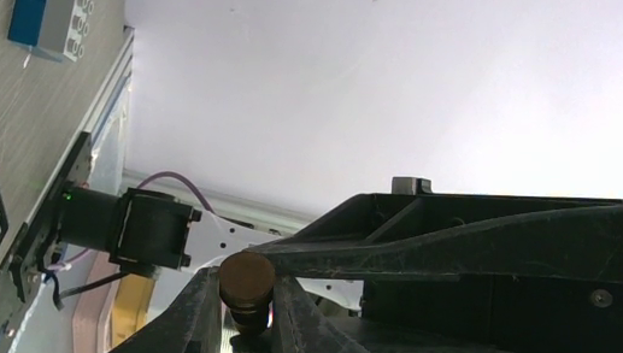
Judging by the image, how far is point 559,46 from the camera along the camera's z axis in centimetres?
74.4

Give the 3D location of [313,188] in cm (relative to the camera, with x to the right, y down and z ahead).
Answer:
(0.2, 2.3, 94.1)

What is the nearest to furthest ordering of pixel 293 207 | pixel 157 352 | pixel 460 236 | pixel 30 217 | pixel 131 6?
pixel 157 352 → pixel 460 236 → pixel 30 217 → pixel 131 6 → pixel 293 207

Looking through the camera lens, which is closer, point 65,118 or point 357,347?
point 357,347

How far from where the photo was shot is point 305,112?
0.827 meters

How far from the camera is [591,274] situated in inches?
6.23

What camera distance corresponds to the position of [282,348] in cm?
8.6

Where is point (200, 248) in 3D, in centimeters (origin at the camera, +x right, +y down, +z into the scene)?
(-11.4, 7.4, 52.2)

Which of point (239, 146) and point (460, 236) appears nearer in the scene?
point (460, 236)

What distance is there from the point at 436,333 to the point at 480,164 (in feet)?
2.420

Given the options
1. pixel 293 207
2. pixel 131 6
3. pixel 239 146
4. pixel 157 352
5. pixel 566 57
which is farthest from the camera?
pixel 293 207

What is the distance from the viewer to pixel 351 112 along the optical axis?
0.826m

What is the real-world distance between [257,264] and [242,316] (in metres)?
0.015

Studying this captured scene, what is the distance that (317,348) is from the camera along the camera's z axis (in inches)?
3.33

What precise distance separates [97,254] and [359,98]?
0.459 metres

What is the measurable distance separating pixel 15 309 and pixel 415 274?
453mm

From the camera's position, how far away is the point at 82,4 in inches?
13.89

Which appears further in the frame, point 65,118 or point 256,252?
point 65,118

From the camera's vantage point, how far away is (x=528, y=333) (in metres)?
0.181

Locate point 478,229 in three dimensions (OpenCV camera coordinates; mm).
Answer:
(49, 16, 159)

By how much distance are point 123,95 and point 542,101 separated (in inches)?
24.07

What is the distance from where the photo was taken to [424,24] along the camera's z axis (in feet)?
2.379

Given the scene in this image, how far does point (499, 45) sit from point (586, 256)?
642mm
